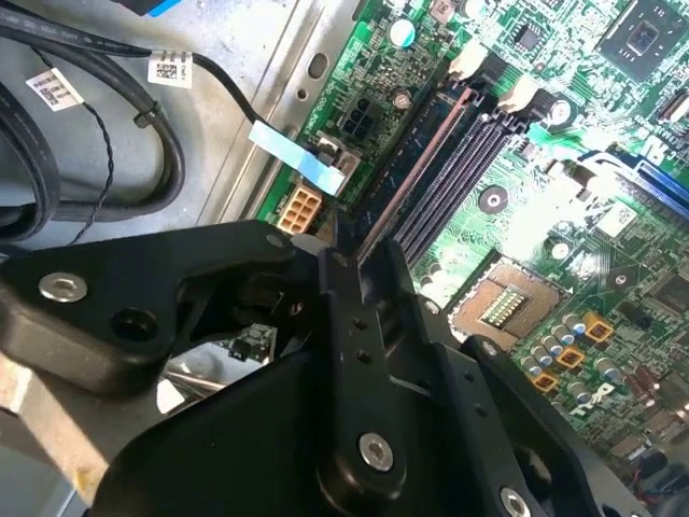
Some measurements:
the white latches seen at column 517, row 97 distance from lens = 5 in
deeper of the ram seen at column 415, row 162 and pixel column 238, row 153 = pixel column 238, row 153
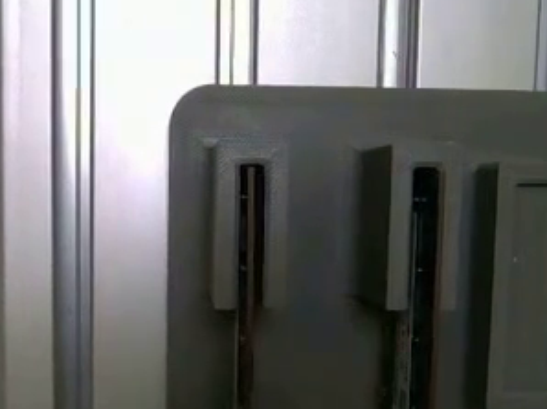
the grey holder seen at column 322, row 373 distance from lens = 7 in
